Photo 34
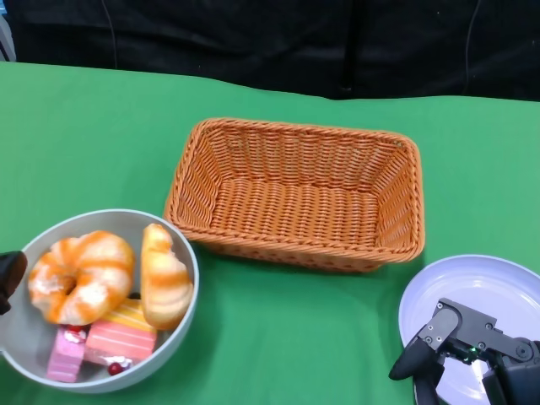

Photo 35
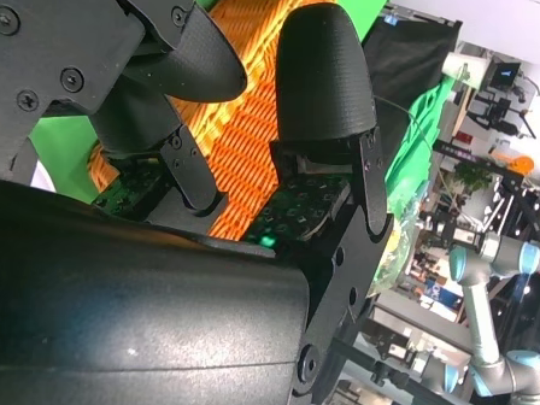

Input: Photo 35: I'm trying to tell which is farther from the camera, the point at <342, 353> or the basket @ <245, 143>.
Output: point at <342, 353>
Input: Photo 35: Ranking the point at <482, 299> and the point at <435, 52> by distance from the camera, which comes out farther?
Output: point at <482, 299>
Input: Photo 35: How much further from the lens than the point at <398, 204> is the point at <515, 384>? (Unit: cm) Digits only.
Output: 46.7
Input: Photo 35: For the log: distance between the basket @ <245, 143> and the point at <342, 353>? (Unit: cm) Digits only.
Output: 52.9
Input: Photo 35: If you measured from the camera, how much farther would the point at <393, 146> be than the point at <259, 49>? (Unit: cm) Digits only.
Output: 68.3
